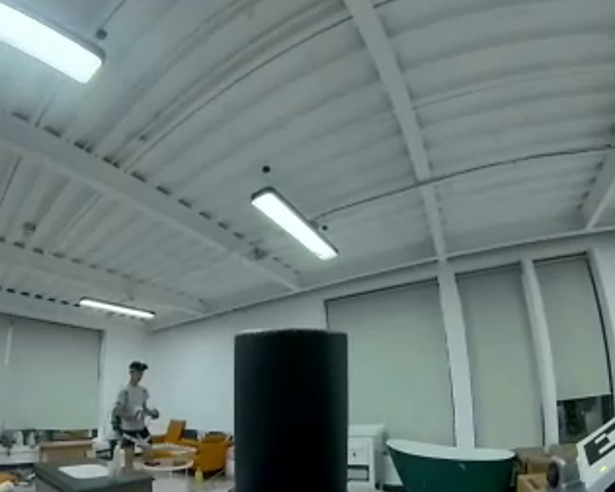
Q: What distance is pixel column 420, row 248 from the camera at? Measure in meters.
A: Roughly 3.573 meters.
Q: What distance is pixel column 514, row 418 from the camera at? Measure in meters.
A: Roughly 2.531 meters.
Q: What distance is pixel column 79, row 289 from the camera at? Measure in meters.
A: Roughly 3.926 meters.
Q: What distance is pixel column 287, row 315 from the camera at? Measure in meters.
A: Roughly 4.305 meters.
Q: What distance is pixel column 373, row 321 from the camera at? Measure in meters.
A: Roughly 3.749 meters.
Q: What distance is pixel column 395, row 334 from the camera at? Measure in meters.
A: Roughly 3.541 meters.
